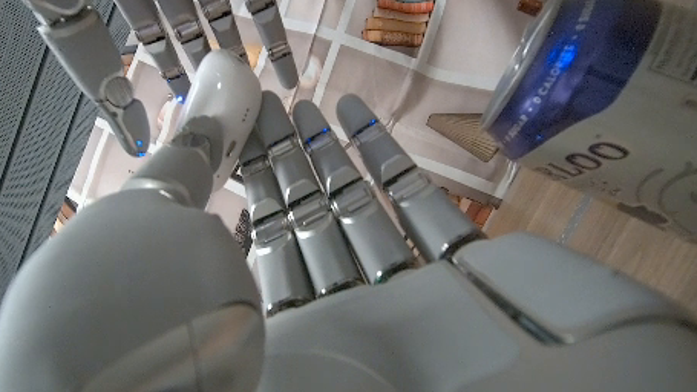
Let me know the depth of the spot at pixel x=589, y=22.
around 134mm
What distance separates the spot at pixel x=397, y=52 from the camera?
around 638mm
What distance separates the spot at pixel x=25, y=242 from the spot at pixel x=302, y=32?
around 1603mm
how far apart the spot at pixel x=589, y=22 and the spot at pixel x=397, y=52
around 535mm
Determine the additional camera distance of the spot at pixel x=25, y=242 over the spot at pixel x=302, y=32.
around 668mm
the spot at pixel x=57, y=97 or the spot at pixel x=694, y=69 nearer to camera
the spot at pixel x=694, y=69
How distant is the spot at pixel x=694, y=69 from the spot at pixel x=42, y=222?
around 1962mm
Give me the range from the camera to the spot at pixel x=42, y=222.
around 1358mm
